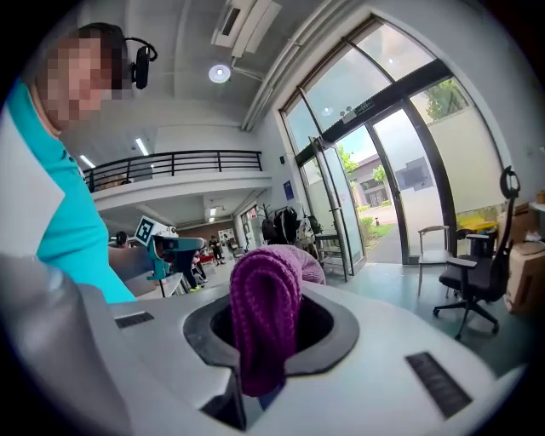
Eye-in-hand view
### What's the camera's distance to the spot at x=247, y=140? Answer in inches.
Looks like 152.0 inches.

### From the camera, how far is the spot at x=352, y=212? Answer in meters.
About 2.112 meters from the camera.

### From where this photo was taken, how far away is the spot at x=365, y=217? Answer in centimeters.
I'd say 202.4 centimeters.

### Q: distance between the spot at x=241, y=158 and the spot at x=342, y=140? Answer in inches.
Close to 111.4 inches.

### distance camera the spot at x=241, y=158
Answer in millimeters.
About 3666 millimeters from the camera.

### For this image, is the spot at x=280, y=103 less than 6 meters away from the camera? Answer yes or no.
yes

